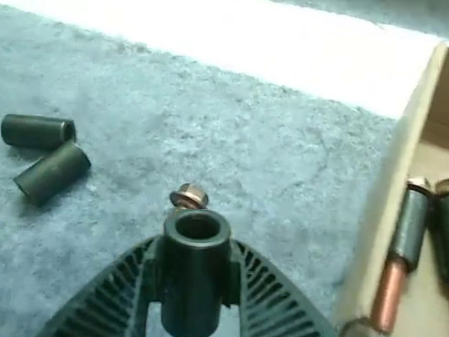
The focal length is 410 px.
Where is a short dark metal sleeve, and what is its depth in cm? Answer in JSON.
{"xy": [21, 131], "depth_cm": 21.9}
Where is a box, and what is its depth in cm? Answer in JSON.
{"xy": [445, 136], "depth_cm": 23.6}
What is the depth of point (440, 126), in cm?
24.1
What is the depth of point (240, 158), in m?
0.23
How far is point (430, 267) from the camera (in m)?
0.19
